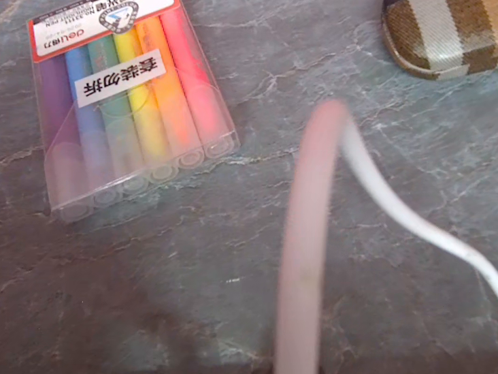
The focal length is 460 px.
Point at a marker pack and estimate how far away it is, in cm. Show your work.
Position in the image: (136, 120)
Opposite edges: (40, 125), (203, 56)
Span in pixels = sqrt((203 - 40)^2 + (125 - 56)^2) = 177 px
Actual span ≈ 9.5 cm
Distance from the camera = focal length * actual span / span in pixels = 460 * 9.5 / 177 = 24.7 cm
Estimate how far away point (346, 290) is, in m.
0.200
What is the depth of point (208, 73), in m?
0.252
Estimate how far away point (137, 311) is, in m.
0.206
